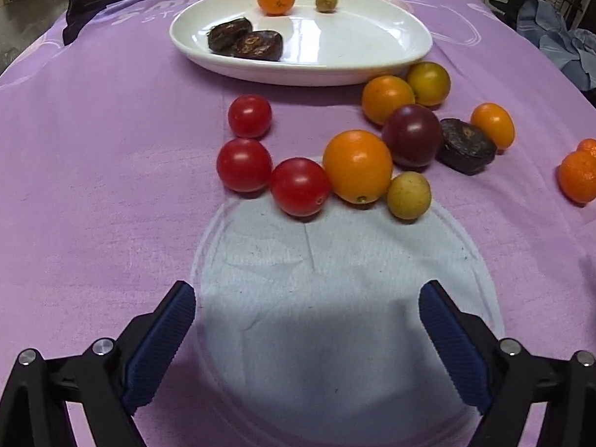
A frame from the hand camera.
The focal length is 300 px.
the on-screen vertical direction for getting the red tomato @ (301,187) to the white plate @ (369,37) is up
Pushing the white plate @ (369,37) to the red tomato @ (301,187) moves it, in depth from the camera, closer
